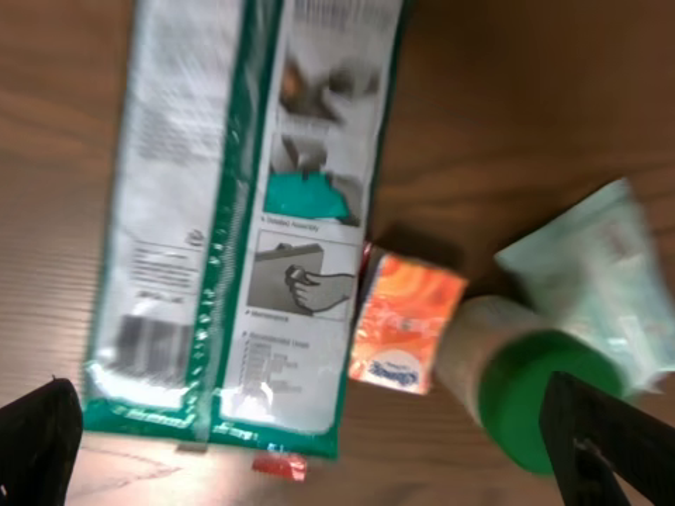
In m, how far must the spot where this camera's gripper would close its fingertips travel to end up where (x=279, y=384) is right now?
0.142

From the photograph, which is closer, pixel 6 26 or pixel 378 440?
pixel 6 26

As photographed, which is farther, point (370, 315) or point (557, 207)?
point (557, 207)

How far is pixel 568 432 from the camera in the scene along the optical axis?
9.0cm

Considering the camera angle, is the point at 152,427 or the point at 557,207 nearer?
the point at 152,427

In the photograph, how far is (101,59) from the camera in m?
0.228

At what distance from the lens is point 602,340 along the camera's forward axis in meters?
0.285

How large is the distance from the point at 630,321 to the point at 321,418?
193 mm

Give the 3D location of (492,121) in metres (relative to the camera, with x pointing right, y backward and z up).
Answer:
(0.090, -0.273, 0.077)

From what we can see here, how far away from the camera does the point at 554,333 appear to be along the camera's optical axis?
229mm

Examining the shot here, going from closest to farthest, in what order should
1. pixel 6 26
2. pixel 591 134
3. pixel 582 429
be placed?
pixel 582 429 < pixel 6 26 < pixel 591 134

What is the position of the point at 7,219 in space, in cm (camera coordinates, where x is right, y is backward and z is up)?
(-18.1, -23.4, 1.8)

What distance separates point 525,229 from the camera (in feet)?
0.954

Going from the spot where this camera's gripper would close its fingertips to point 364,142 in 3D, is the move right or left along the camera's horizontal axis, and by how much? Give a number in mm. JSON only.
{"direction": "right", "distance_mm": 21}

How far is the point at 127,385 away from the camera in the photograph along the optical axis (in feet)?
0.737

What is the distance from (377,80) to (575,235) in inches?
5.86

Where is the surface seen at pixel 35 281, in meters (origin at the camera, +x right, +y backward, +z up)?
(-0.171, -0.244, -0.016)

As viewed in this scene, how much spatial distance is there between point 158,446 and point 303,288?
0.485 ft

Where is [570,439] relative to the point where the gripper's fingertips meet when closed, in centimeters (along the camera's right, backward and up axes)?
(5.2, 0.5, -0.1)

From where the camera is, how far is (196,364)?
228mm

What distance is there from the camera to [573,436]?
8.9 centimetres

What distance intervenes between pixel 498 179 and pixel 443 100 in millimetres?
58

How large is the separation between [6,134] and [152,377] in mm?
150

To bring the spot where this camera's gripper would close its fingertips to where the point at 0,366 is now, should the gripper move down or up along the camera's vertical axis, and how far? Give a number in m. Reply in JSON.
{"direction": "down", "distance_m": 0.032}

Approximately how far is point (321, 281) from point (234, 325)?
4.9cm

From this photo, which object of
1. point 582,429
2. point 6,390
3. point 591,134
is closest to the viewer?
point 582,429

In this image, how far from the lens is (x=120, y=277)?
224 millimetres
